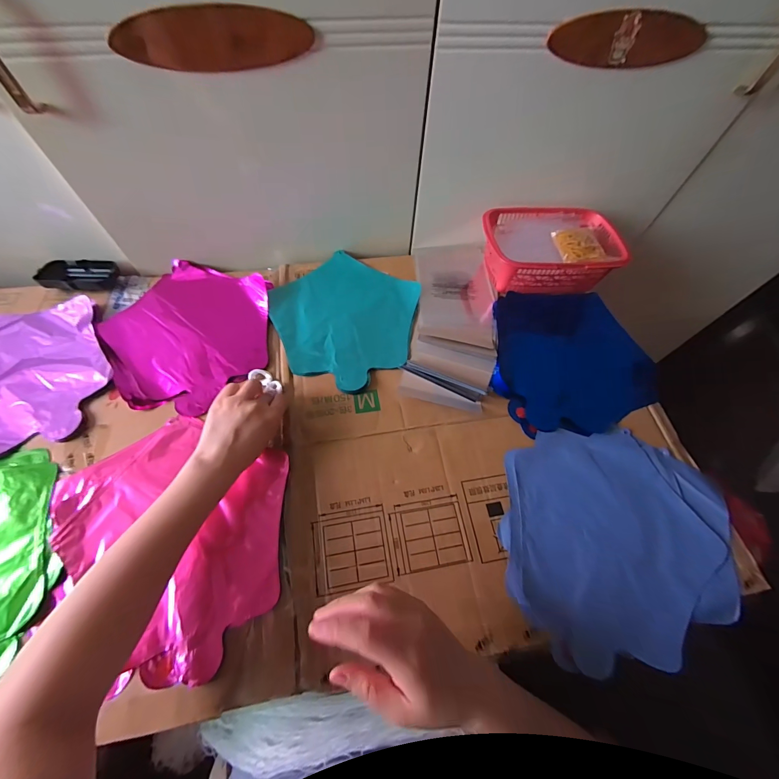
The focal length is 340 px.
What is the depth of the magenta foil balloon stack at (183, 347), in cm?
49.7
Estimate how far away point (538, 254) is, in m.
0.536
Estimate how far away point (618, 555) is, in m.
0.387
